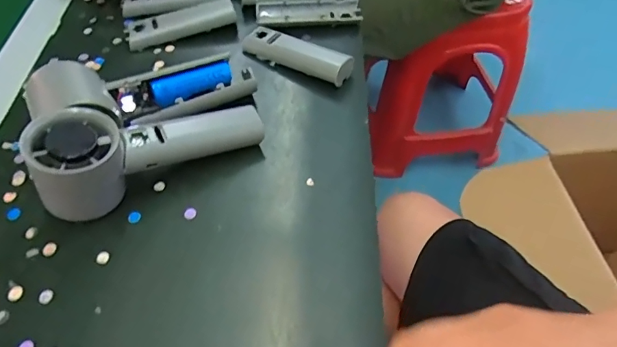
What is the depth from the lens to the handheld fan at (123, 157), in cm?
33.7
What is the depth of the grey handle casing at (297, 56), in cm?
42.8
